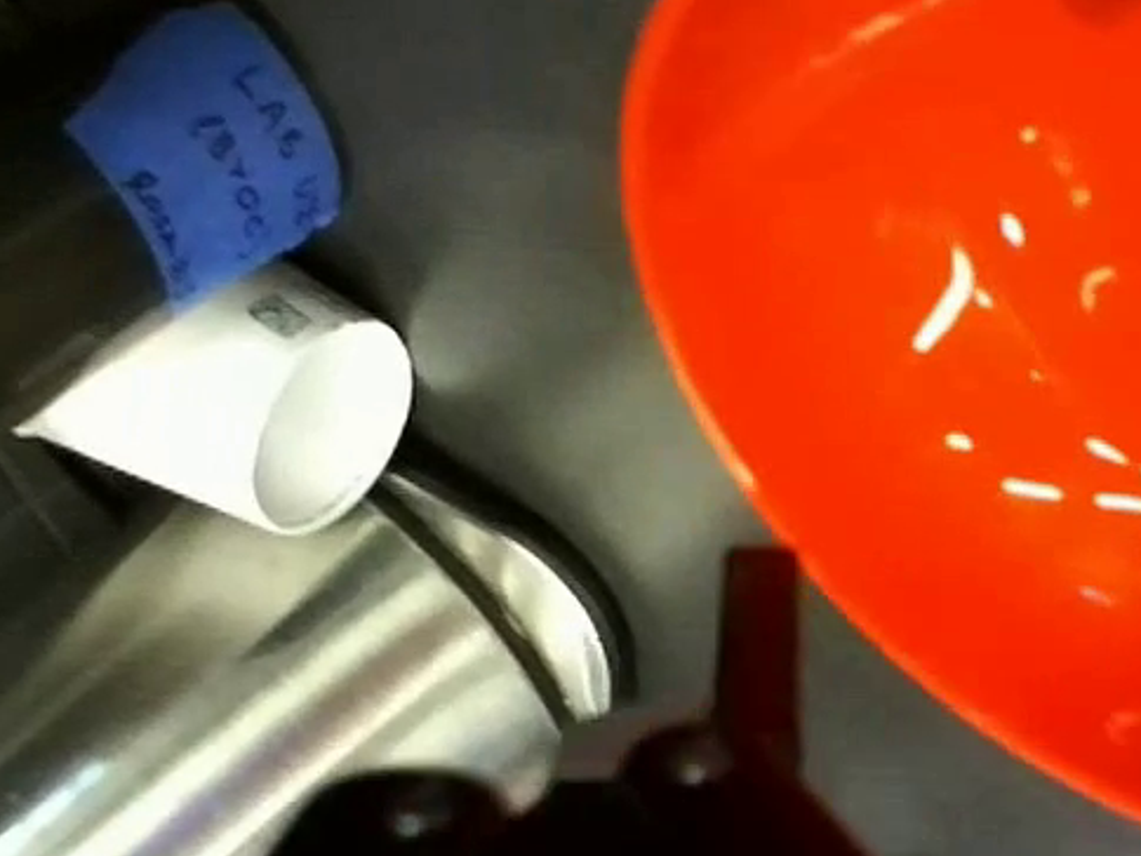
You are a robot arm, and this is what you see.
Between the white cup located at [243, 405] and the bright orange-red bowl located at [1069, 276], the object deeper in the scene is the white cup.
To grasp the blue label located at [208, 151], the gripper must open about 1.8 inches.
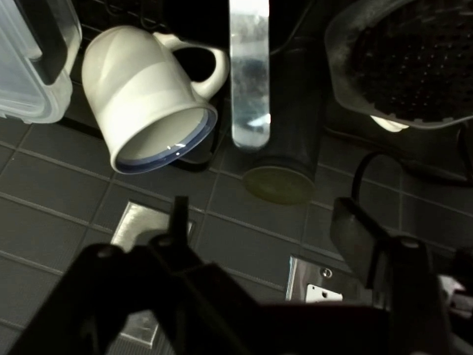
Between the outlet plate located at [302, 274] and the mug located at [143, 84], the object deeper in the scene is the outlet plate.
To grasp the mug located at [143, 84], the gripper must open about 4.2 inches.
